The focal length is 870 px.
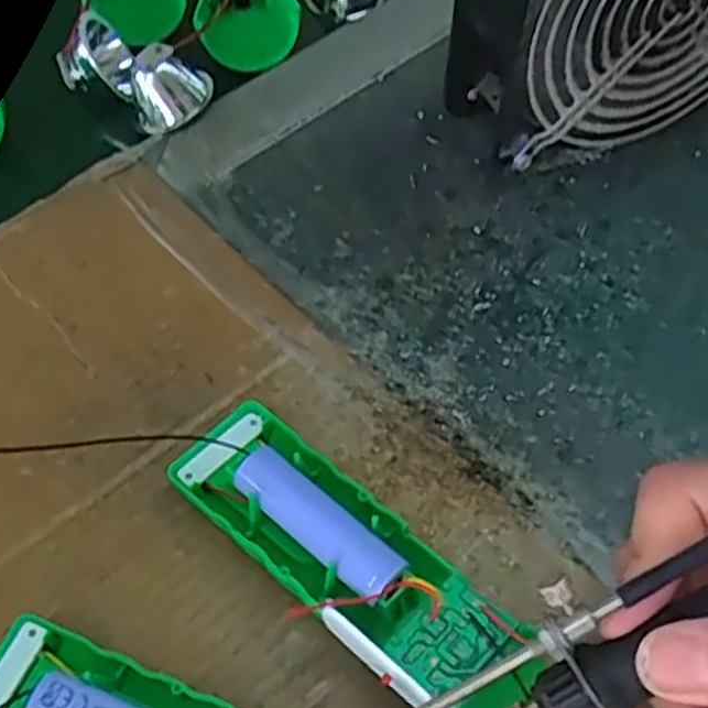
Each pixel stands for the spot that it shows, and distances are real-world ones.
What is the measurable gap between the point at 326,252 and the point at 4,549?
17.4cm

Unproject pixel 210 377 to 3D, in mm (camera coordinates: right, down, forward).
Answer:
(-55, 9, 333)

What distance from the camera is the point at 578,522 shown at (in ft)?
1.03

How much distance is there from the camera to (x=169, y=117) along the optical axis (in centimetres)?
40.1

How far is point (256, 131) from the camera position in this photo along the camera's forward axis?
1.317ft

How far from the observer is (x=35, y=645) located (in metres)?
0.26

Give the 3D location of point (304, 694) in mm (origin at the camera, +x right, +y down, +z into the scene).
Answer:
(-16, 110, 273)

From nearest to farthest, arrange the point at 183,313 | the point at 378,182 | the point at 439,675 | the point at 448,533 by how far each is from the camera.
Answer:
the point at 439,675 < the point at 448,533 < the point at 183,313 < the point at 378,182

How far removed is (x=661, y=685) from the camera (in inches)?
7.90

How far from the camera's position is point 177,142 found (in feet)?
1.29

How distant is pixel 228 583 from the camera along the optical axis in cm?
29.2

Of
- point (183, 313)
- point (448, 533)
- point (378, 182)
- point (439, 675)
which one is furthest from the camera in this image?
point (378, 182)

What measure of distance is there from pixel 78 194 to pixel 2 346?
0.08m

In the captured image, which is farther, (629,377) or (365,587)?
(629,377)

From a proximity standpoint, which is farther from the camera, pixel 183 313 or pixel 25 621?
pixel 183 313

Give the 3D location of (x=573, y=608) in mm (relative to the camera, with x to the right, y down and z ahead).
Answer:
(55, 64, 213)

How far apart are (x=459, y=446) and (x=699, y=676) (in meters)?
0.14

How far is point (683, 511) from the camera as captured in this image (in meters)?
0.22

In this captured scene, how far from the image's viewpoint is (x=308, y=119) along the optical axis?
406 millimetres

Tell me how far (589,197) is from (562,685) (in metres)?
0.24

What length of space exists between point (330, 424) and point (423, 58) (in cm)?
18.8

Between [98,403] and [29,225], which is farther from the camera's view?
[29,225]

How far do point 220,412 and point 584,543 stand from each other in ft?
0.47
